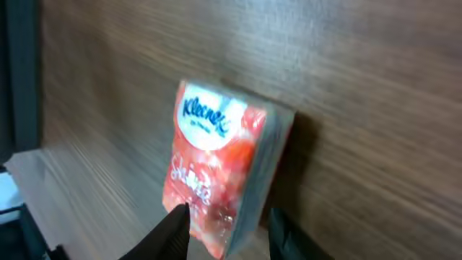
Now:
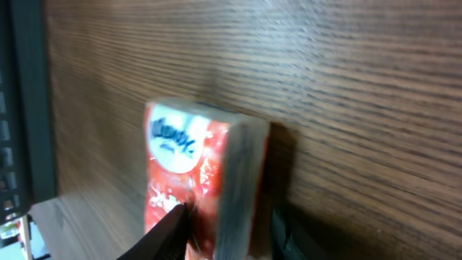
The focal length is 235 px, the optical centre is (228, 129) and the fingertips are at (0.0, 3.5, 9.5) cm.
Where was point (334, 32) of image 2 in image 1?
[336, 28]
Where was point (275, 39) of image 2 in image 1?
[285, 25]
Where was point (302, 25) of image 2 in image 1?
[310, 17]
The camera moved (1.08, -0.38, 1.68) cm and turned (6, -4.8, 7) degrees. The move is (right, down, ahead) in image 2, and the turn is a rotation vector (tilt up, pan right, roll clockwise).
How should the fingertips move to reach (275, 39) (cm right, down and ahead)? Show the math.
Match in image 1: (285, 25)
Lens distortion: small
Corrected for the turn = (285, 25) rotated by (-6, 4.8, -7) degrees = (292, 44)
Parallax in x = 292 − 275 = 17 px
Pixels from centre = 292 − 228 = 64 px
Depth = (focal length × move right − pixels from centre × move ahead) / parallax = (235 × 1.08 − 64 × 1.68) / 17 = (253.8 − 107.52) / 17 = 146.28 / 17 = 8.6 cm
Right of the camera = (x − centre x) × depth / focal length = (275 − 228) × 8.6 / 235 = 1.7 cm
Down from the camera = (y − centre y) × depth / focal length = (39 − 129) × 8.6 / 235 = -3.3 cm
From the fingertips = (right, down, depth) − fingertips = (1.7, -3.3, 8.6) − (0.0, 3.5, 9.5) = (1.7, -6.8, -0.9) cm
Would closing now pinch that exact spot? no
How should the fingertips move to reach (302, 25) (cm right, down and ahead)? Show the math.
Match in image 1: (310, 17)
Lens distortion: small
Corrected for the turn = (310, 17) rotated by (-6, 4.8, -7) degrees = (316, 33)
Parallax in x = 316 − 302 = 14 px
Pixels from centre = 316 − 228 = 88 px
Depth = (focal length × move right − pixels from centre × move ahead) / parallax = (235 × 1.08 − 88 × 1.68) / 14 = (253.8 − 147.84) / 14 = 105.96 / 14 = 7.6 cm
Right of the camera = (x − centre x) × depth / focal length = (302 − 228) × 7.6 / 235 = 2.4 cm
Down from the camera = (y − centre y) × depth / focal length = (25 − 129) × 7.6 / 235 = -3.4 cm
From the fingertips = (right, down, depth) − fingertips = (2.4, -3.4, 7.6) − (0.0, 3.5, 9.5) = (2.4, -6.9, -1.9) cm
Would closing now pinch that exact spot? no
